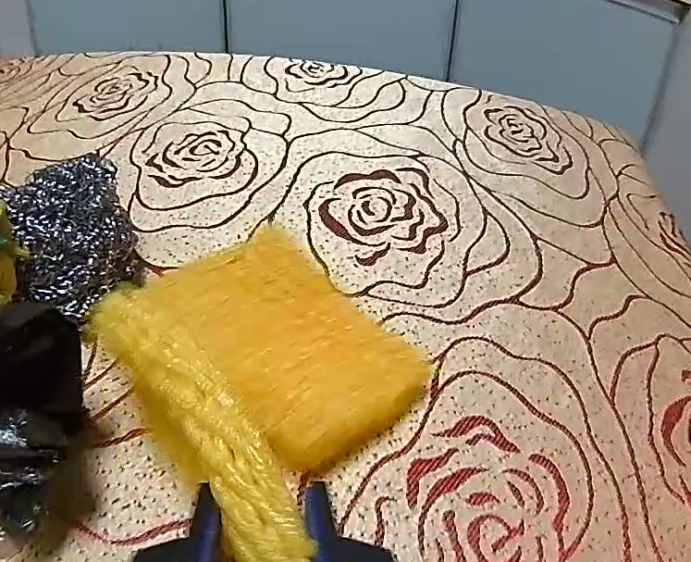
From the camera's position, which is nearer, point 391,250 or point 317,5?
point 391,250

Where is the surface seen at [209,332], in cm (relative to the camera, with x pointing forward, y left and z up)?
(16.0, 3.9, -1.5)

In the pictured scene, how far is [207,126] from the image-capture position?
30.5 cm

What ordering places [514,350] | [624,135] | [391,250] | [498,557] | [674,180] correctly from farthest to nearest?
[674,180] → [624,135] → [391,250] → [514,350] → [498,557]

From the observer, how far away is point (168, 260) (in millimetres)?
213

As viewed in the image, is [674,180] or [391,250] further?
[674,180]

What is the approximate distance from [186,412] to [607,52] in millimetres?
951

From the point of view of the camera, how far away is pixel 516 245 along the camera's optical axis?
241 mm

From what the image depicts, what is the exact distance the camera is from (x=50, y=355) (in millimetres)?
116

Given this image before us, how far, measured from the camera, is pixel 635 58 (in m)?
0.825

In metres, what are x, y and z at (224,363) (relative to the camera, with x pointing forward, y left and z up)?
(0.153, 0.033, -0.023)

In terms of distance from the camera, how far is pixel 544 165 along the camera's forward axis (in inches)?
12.22

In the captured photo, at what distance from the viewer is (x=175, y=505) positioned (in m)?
0.135

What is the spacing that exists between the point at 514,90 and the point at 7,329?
3.047ft

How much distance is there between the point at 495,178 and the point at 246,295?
168 millimetres

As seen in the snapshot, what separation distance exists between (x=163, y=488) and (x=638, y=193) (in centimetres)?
29.7

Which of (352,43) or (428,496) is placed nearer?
(428,496)

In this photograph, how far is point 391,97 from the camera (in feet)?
1.169

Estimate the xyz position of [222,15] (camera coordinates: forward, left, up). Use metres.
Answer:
(0.847, 0.184, 0.440)

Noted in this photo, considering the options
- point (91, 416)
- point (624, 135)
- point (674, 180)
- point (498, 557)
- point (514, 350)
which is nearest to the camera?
point (498, 557)

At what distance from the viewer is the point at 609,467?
15.8 cm

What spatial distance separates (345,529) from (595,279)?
6.17 inches

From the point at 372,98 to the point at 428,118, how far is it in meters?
0.039
